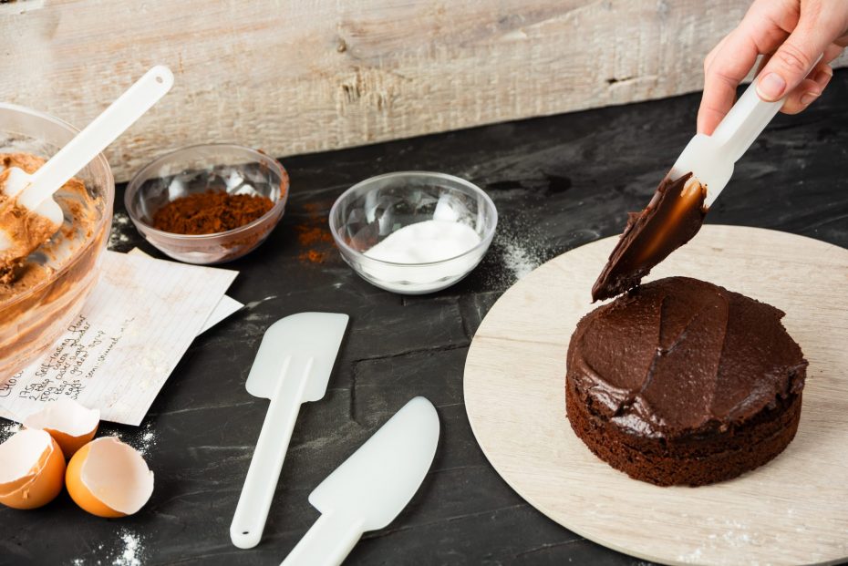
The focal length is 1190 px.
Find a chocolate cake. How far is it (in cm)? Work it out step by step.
Position in the image: (684, 383)
Endpoints: (567, 377), (802, 388)
Size in pixels = √((802 - 567)² + (388 - 377)²) = 235 px
True size ≈ 14.9 cm
Depth = focal length · true size / size in pixels = 1190 · 14.9 / 235 = 75.5 cm
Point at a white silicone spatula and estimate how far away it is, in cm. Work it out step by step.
Position in the image: (286, 389)
Endpoints: (239, 546), (312, 313)
Size in pixels = √((312 - 239)² + (546 - 313)²) = 244 px
True size ≈ 17.1 cm
Depth = focal length · true size / size in pixels = 1190 · 17.1 / 244 = 83.4 cm
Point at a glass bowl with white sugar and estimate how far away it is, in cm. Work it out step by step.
Position in the image: (414, 230)
Endpoints: (330, 230), (496, 226)
Size in pixels = √((496 - 330)² + (230 - 226)²) = 166 px
True size ≈ 13.3 cm
Depth = focal length · true size / size in pixels = 1190 · 13.3 / 166 = 95.3 cm
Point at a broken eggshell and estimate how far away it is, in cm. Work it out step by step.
Position in the image: (108, 478)
Endpoints: (67, 464), (152, 492)
Size in pixels = √((152 - 67)² + (492 - 464)²) = 89 px
True size ≈ 5.6 cm
Depth = focal length · true size / size in pixels = 1190 · 5.6 / 89 = 74.9 cm
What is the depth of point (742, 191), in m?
0.988
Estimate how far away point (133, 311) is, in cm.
90.1
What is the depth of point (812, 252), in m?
0.889
